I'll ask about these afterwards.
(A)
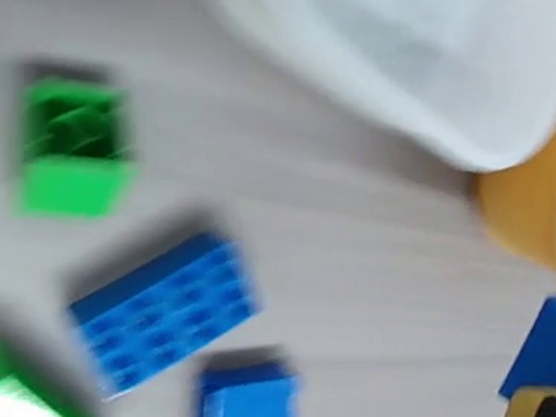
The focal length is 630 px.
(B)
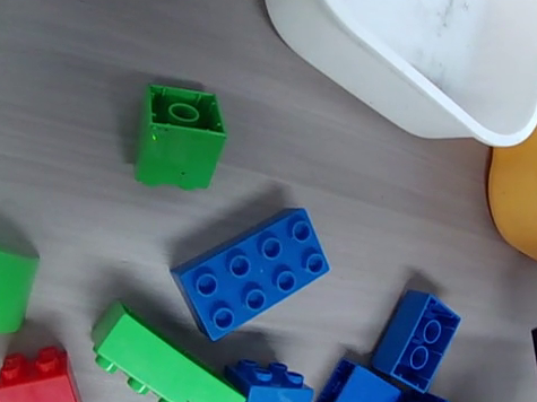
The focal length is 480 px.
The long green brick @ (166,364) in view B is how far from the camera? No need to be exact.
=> The camera depth at the long green brick @ (166,364) in view B is 0.18 meters.
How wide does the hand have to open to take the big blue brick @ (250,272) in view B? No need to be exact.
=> For the big blue brick @ (250,272) in view B, the width is 0.03 meters.
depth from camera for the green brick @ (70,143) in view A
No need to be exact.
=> Along the camera's viewing axis, the green brick @ (70,143) in view A is 0.19 meters out.
